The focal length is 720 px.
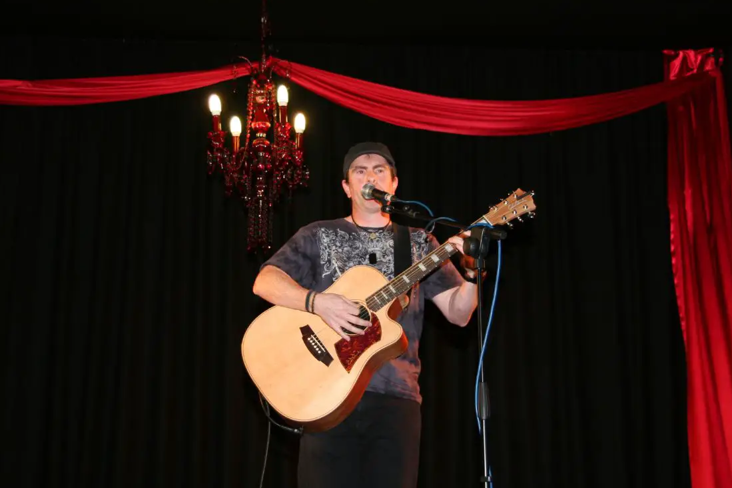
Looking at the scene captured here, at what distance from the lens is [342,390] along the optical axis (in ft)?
8.46

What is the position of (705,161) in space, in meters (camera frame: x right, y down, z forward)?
(2.34, -0.57, 4.96)

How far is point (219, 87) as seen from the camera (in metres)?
5.03

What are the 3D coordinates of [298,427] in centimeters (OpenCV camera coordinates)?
(-25, 67, 263)

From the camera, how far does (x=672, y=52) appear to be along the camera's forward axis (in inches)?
208

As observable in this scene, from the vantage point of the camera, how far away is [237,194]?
4.91 metres

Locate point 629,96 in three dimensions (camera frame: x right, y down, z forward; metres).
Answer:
(1.82, -1.02, 4.98)

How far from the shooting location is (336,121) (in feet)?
16.7

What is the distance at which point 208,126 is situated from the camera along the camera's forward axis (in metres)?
5.03

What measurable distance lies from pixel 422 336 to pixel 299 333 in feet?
7.02

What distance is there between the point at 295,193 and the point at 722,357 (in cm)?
298

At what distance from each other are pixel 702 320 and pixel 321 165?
2.74 meters

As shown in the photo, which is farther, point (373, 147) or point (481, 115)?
point (481, 115)

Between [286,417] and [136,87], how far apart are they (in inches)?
116

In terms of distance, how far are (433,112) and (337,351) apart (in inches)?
100

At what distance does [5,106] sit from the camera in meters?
4.94

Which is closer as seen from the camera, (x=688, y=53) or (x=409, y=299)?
(x=409, y=299)

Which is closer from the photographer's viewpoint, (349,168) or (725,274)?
(349,168)

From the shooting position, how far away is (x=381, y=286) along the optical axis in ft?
9.13

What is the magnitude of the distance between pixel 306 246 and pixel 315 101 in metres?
2.37

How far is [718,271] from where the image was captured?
478 cm
